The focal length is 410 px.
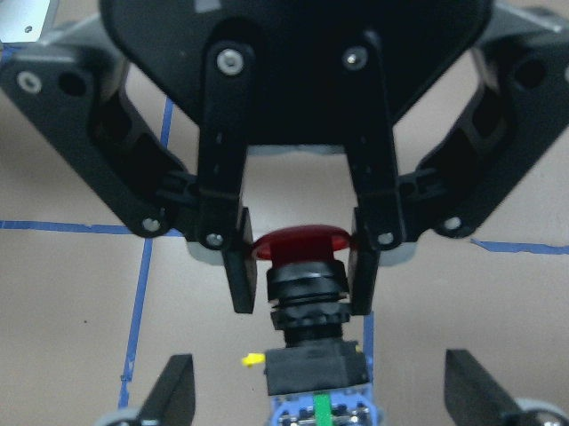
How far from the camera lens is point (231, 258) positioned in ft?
0.455

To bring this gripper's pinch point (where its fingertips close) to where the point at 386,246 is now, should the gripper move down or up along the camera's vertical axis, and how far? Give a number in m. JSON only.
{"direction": "up", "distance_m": 0.047}

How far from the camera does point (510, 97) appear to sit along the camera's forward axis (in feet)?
0.314

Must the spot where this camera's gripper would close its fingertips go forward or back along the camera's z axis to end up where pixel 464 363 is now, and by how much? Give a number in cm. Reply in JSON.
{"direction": "back", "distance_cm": 2.8}

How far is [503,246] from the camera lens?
41.4cm

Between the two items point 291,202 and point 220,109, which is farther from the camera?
point 291,202

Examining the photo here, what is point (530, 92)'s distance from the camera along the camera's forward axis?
0.094 meters

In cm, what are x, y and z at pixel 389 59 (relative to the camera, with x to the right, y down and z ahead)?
(2.3, -3.4, 9.3)

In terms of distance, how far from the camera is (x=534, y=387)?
1.228 feet

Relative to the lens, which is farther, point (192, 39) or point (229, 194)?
point (229, 194)

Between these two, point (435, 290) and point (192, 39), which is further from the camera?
point (435, 290)

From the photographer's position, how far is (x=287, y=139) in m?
0.105

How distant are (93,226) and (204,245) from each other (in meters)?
0.389

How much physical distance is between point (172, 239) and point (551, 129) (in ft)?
1.329

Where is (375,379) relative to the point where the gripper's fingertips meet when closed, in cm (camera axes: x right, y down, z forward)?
(7.3, 10.0, 23.1)

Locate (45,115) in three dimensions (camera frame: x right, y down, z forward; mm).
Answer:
(-60, -24, 102)

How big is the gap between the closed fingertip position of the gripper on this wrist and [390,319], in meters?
0.265

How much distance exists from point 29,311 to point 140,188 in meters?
0.417

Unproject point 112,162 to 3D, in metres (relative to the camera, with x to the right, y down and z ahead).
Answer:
(-0.048, -0.014, 0.114)

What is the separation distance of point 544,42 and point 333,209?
0.356 meters

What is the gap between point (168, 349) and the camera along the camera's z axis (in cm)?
42.0

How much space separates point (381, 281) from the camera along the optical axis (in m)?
0.417

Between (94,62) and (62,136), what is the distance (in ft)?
0.069

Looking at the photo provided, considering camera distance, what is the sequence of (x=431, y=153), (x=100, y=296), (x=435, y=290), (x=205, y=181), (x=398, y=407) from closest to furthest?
(x=205, y=181) → (x=431, y=153) → (x=398, y=407) → (x=435, y=290) → (x=100, y=296)

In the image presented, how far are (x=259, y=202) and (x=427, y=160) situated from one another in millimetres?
330

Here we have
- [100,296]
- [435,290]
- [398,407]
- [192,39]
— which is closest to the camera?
[192,39]

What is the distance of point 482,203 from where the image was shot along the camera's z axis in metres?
0.116
